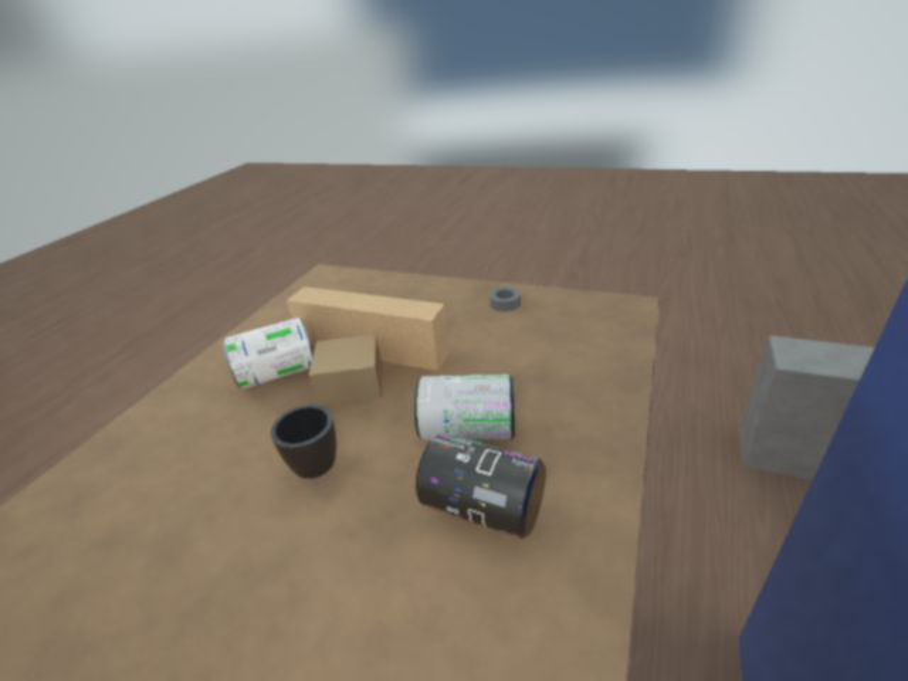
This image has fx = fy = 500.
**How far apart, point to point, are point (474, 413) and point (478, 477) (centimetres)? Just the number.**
9.9

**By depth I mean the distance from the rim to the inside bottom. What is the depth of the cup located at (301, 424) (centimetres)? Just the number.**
5.7

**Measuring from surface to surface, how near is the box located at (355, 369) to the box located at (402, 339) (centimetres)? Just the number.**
0.6

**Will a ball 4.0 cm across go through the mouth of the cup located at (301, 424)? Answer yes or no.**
Yes.

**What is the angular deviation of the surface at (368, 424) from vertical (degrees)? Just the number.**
90

